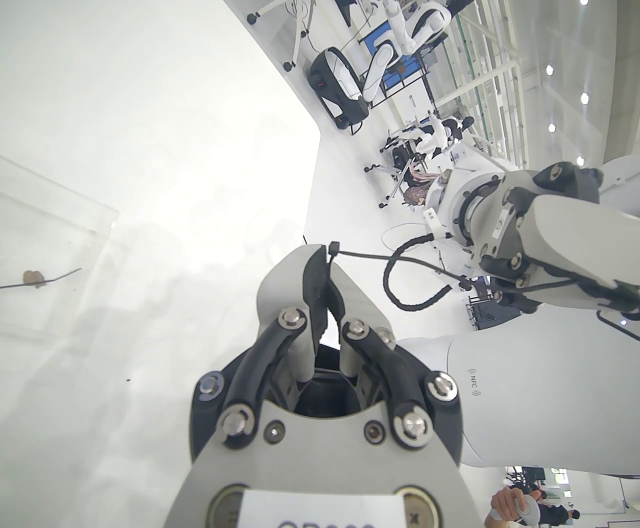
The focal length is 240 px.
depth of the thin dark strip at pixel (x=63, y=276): 0.16 meters.
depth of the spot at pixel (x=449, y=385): 0.07 meters.
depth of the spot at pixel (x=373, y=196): 2.94 meters.
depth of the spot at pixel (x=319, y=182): 2.00 meters.
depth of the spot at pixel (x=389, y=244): 2.93 meters.
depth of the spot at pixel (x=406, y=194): 3.03 meters.
